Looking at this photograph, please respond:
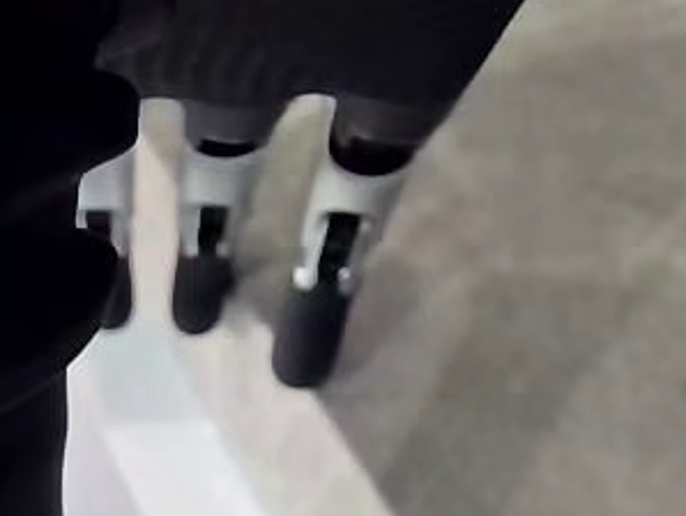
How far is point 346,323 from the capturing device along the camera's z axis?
0.513 feet

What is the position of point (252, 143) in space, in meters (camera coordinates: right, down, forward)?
(-0.018, -0.022, 0.140)

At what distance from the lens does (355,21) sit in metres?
0.09

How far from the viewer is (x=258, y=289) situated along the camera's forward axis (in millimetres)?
171

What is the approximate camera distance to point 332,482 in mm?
147

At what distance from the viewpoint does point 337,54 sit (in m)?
0.09

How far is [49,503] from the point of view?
63 millimetres

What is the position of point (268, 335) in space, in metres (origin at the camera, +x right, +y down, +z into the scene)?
(-0.017, 0.018, 0.164)

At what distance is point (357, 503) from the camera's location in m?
0.14

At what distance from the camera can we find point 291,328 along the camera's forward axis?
153 mm

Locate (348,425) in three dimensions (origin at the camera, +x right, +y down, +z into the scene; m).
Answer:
(0.002, 0.036, 0.154)

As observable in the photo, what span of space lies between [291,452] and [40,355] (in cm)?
10.4

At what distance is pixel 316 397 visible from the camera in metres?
0.16
